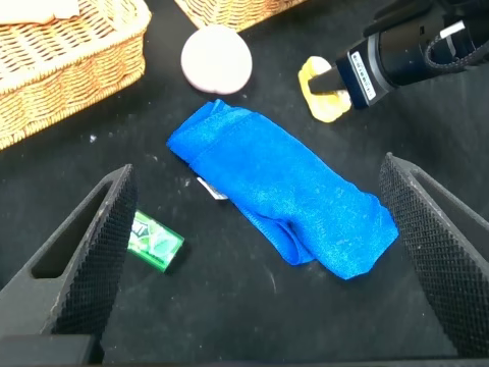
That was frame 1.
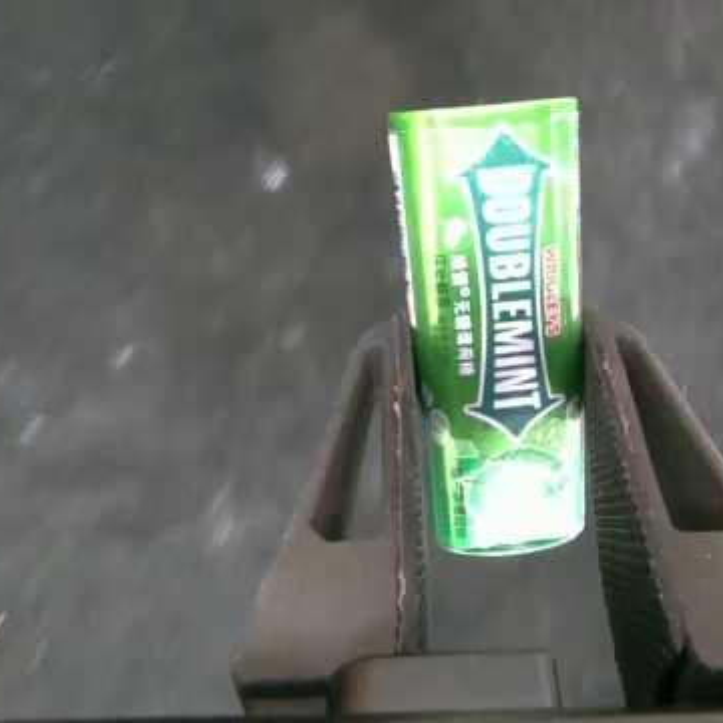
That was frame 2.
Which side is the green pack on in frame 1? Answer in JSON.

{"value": "left"}

